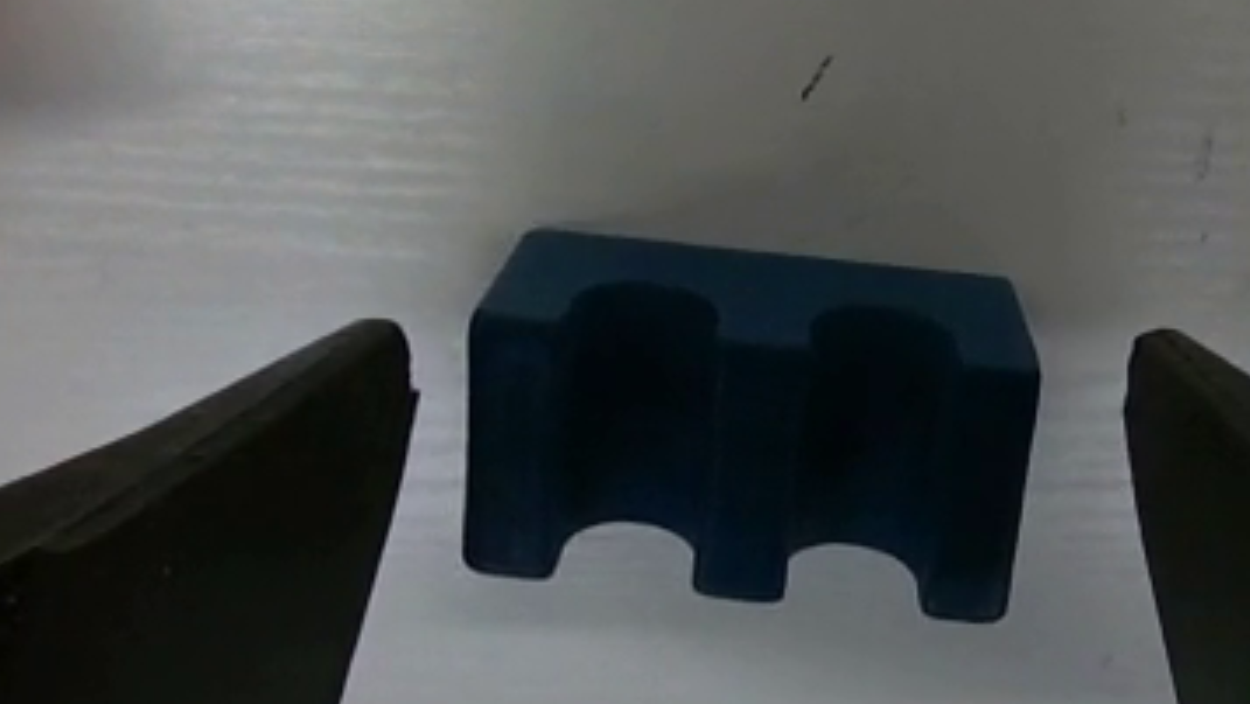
width of the notched blue block:
39 millimetres
the notched blue block real-world length:
58 millimetres
depth of the notched blue block:
141 millimetres
